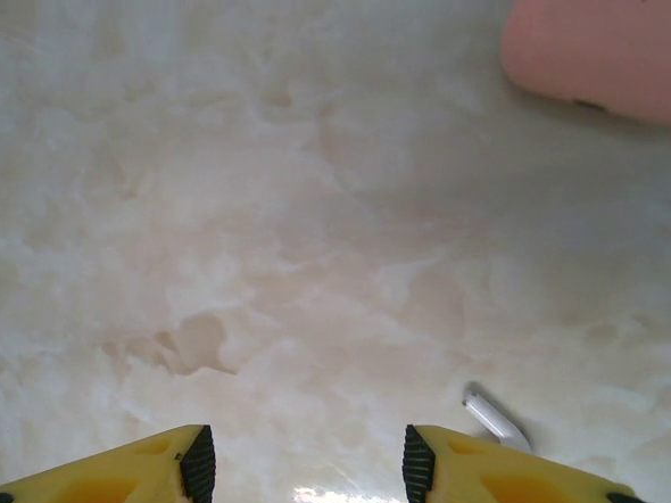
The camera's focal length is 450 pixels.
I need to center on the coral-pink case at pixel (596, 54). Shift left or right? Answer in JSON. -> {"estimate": "right"}
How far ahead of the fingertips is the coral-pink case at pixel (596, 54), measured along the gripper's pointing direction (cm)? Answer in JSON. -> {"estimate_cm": 5.7}
